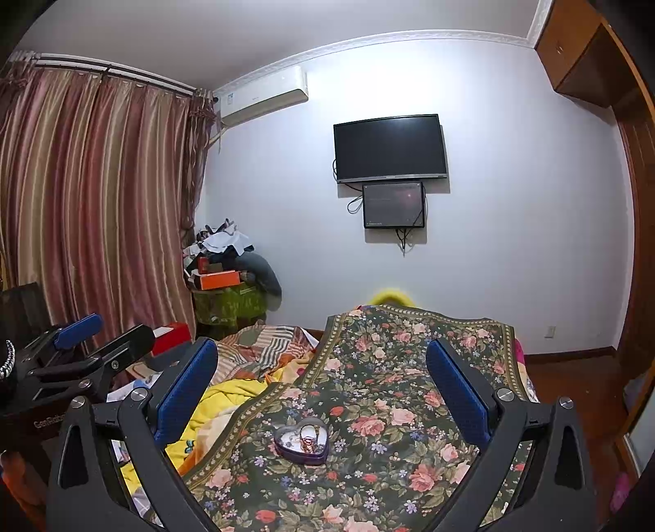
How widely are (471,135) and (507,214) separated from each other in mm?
555

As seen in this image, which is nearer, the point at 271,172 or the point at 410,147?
the point at 410,147

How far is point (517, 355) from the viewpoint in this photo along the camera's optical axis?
26.43 inches

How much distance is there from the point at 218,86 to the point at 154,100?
2.201ft

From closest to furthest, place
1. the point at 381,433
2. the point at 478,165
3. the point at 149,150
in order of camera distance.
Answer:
the point at 381,433
the point at 478,165
the point at 149,150

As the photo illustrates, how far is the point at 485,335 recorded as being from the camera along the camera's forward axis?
759mm

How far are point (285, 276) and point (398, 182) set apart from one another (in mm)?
1069

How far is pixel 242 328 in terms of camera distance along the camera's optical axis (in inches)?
55.89

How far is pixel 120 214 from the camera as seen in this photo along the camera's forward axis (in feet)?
4.472

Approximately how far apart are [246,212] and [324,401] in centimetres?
179.6

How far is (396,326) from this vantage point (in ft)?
2.975

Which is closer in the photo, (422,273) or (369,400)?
(369,400)

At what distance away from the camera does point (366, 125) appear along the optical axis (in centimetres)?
145.1

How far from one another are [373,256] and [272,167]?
1038 millimetres

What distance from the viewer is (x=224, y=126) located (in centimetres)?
198.6

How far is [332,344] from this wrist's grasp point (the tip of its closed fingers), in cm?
73.7

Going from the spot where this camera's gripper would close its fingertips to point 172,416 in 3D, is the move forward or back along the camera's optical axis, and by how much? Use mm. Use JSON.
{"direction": "back", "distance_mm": 56}

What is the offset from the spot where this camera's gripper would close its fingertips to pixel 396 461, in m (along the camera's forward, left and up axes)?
(0.190, -0.129, -0.283)

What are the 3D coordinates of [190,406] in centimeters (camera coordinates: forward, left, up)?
(8.8, 5.6, -5.9)

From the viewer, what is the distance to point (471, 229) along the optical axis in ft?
4.461

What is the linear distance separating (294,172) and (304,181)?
0.116 metres

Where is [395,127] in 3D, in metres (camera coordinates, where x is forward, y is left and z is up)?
(1.377, -0.489, 0.916)

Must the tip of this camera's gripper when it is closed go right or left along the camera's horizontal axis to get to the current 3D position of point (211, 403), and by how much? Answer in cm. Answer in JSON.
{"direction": "left", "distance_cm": 28.3}

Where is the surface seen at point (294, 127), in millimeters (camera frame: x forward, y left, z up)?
(1729, 193, 1110)

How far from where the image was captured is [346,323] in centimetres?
90.0

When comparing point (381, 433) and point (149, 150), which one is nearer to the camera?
point (381, 433)

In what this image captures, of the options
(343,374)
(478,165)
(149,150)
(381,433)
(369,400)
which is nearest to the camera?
(381,433)
